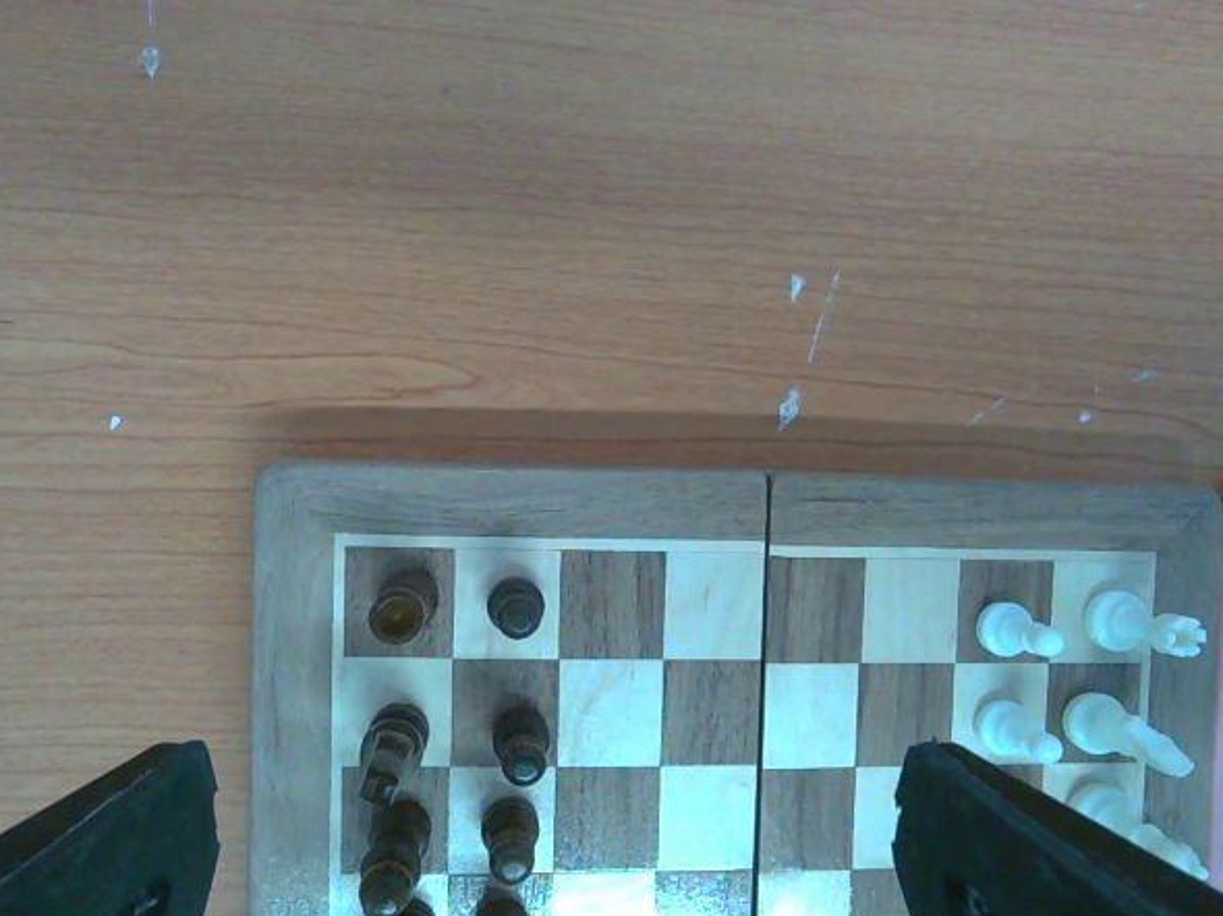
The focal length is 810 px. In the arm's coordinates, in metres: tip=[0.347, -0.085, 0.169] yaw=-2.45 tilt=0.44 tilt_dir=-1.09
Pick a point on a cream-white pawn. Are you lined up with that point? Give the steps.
Cream-white pawn: pixel (1008, 631)
Where the gripper would land: (518, 638)
Gap right in the picture ≈ 0.142 m
Gap up in the picture ≈ -0.004 m
Picture right, in the arm's axes = (cos(yaw), sin(yaw)) = (cos(-2.45), sin(-2.45)) = (-0.770, -0.638)
Picture up, in the arm's axes = (-sin(yaw), cos(yaw)) = (0.638, -0.770)
Move = gap right * picture right + gap up * picture up = 0.142 * (-0.770, -0.638) + (-0.004) * (0.638, -0.770) = (-0.112, -0.088) m
Goal = tip + move = (0.347, -0.085) + (-0.112, -0.088) = (0.235, -0.173) m
Length of the move = sqrt((-0.112)^2 + (-0.088)^2) = 0.142 m
Lined up (within 0.02 m)? 0.142 >= 0.02, so no
